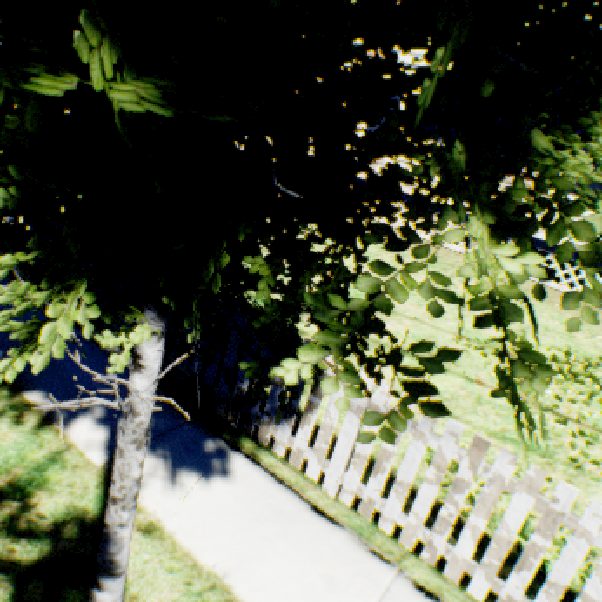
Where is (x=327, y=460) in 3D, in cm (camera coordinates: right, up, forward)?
(20, -141, 517)

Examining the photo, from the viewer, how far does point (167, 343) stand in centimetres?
290

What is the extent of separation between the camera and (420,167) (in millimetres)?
1745

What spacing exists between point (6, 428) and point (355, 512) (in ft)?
10.3

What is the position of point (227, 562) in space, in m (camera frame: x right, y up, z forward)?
(-0.57, -1.88, 4.10)

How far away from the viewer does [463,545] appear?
4.54 m

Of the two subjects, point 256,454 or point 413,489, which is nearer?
point 256,454

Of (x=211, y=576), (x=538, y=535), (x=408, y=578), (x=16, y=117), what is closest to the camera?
(x=16, y=117)

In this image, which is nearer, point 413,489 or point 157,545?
point 157,545

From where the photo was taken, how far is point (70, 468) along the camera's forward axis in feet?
14.5

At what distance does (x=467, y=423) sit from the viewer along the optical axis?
7.05 m

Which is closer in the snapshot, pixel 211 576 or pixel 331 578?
pixel 211 576

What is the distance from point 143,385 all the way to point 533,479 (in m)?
2.86

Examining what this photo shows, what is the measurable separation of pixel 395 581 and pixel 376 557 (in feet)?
0.73

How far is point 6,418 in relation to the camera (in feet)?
15.4

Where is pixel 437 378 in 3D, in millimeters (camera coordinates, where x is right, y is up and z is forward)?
(1776, -1019, 7922)

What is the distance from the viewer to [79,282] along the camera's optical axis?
86.6 inches

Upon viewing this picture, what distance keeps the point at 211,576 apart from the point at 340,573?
0.99 meters

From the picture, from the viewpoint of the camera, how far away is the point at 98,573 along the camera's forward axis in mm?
3228

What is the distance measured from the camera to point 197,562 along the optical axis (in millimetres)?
4020

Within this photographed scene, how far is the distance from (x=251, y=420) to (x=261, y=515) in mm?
1078

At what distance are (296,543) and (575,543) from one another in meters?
1.91

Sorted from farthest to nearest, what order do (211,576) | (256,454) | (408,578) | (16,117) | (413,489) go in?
1. (413,489)
2. (256,454)
3. (408,578)
4. (211,576)
5. (16,117)
